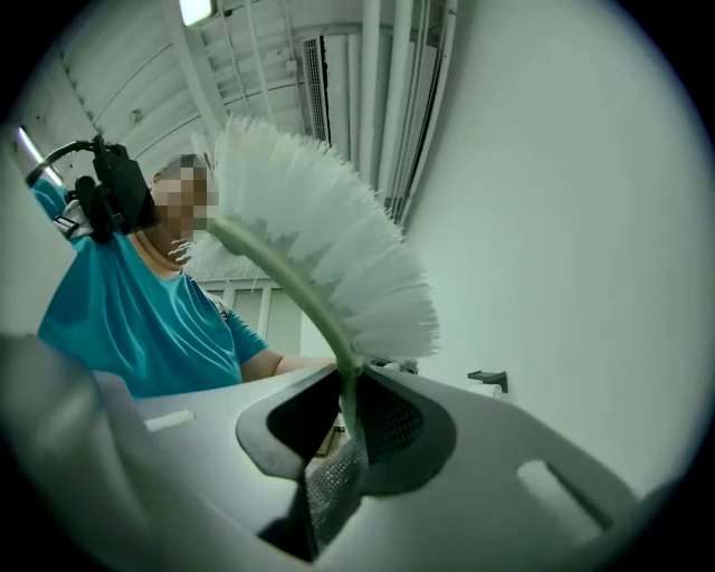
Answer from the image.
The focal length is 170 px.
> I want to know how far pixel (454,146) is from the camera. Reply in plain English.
From the viewpoint of this photo, pixel (454,146) is 0.725m away.
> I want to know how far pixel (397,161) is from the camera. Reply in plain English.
From the viewpoint of this photo, pixel (397,161) is 1.123m away.
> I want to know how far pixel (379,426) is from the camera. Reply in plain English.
From the viewpoint of this photo, pixel (379,426) is 0.077m away.
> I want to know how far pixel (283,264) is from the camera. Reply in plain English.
From the viewpoint of this photo, pixel (283,264) is 0.074m away.
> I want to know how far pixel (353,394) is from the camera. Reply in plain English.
From the viewpoint of this photo, pixel (353,394) is 0.095m away.
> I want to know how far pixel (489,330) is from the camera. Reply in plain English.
From the viewpoint of this photo, pixel (489,330) is 0.637m away.
